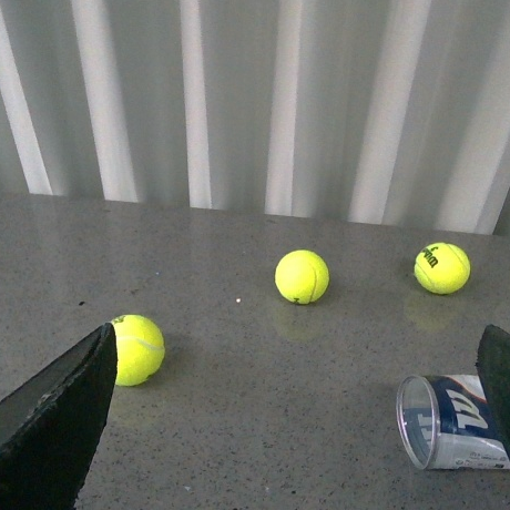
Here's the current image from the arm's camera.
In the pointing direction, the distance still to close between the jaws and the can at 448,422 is 0.15 m.
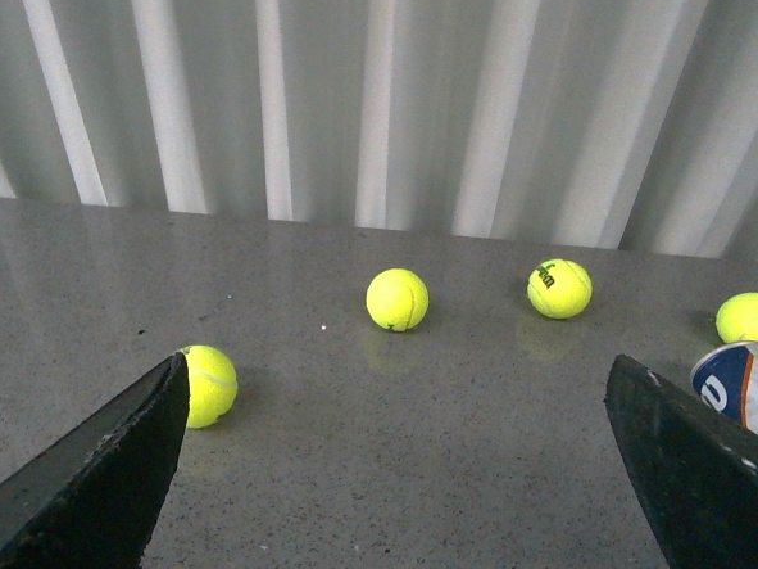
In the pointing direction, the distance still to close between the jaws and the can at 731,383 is 0.22 m.
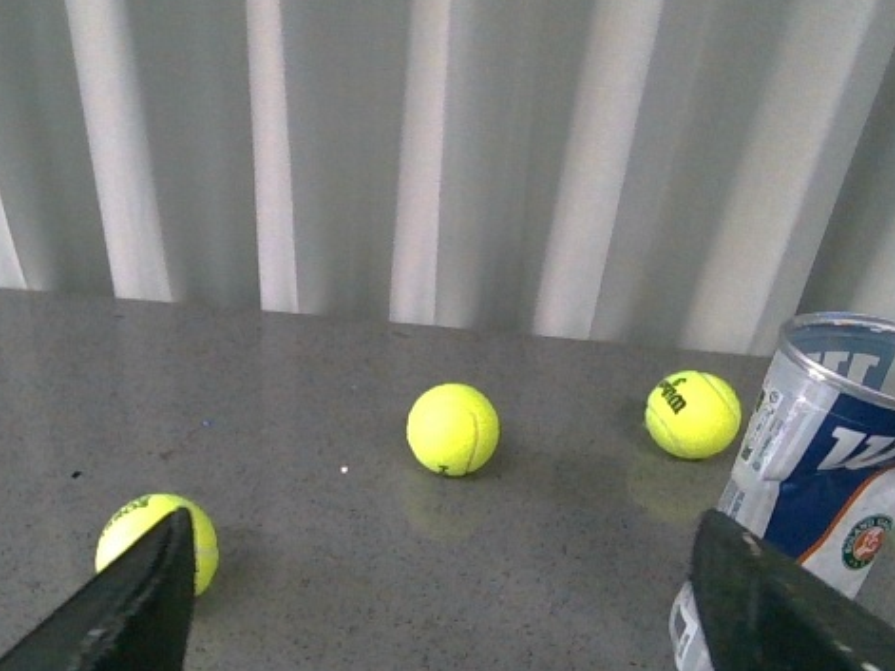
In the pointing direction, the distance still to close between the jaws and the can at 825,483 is 0.18 m.
